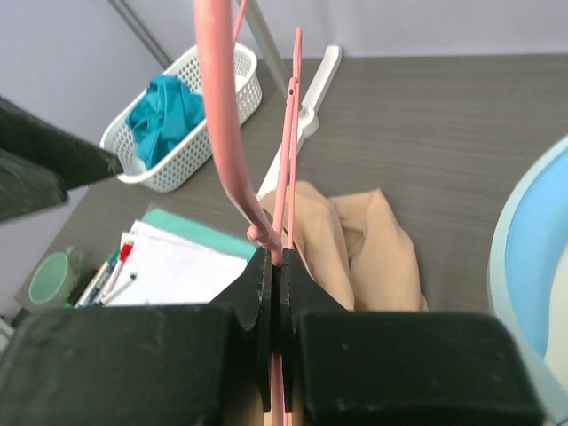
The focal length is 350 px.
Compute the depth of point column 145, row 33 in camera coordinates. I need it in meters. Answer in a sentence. Looking through the camera, point column 145, row 33 is about 0.867 m away.
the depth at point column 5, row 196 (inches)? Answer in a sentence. The depth of point column 5, row 196 is 5.4 in.
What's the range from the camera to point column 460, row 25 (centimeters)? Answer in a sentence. The distance from the camera to point column 460, row 25 is 55.7 cm.
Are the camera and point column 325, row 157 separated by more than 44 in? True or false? false
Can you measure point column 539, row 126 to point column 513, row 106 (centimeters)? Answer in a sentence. The distance separating point column 539, row 126 and point column 513, row 106 is roughly 5.1 cm.
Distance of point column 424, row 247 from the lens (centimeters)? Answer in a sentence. The camera is separated from point column 424, row 247 by 45.8 cm.
